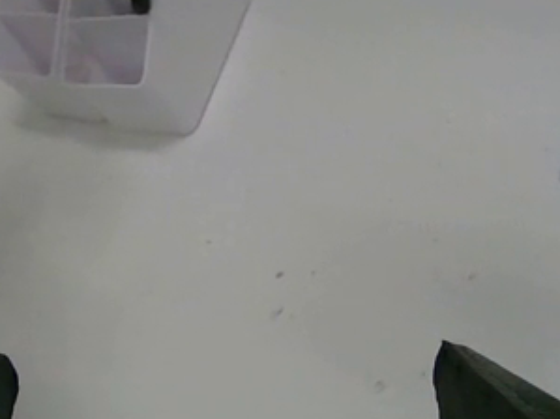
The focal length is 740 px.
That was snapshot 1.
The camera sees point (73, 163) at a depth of 65.8 cm.
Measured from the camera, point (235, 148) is 57.3 cm away.
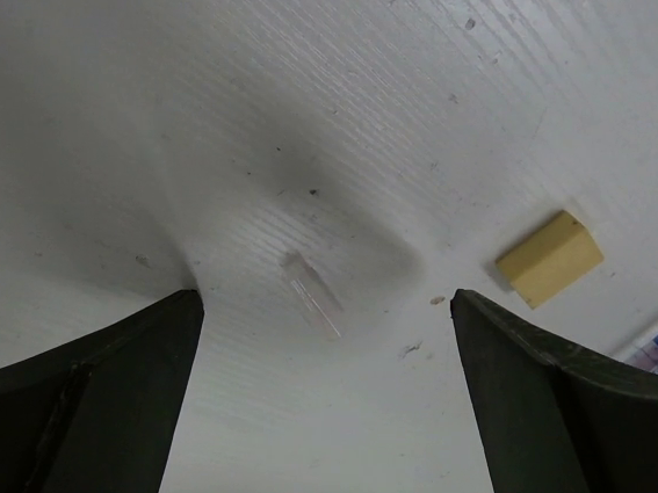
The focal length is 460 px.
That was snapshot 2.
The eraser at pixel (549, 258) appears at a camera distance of 15.7 cm.
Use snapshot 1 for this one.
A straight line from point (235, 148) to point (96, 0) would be 17.6 cm long.
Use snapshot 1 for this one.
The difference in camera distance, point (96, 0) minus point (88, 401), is 9.0 cm.
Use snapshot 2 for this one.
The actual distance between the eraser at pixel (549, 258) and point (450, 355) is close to 6.4 cm.
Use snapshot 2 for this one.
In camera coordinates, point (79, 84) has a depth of 10.9 cm.
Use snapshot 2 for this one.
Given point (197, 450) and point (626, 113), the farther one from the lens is point (197, 450).
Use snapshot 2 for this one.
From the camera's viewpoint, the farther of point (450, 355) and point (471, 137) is point (450, 355).
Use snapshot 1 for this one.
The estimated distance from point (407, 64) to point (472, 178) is 11.0 cm.
